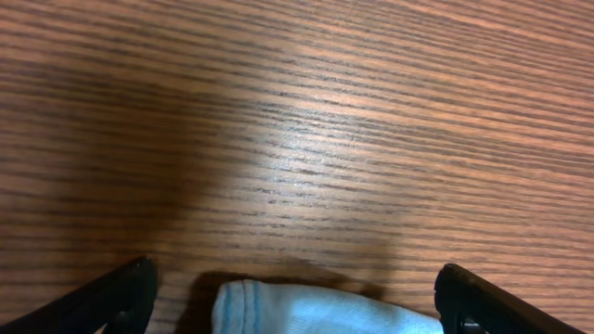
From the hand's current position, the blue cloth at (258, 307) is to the left.
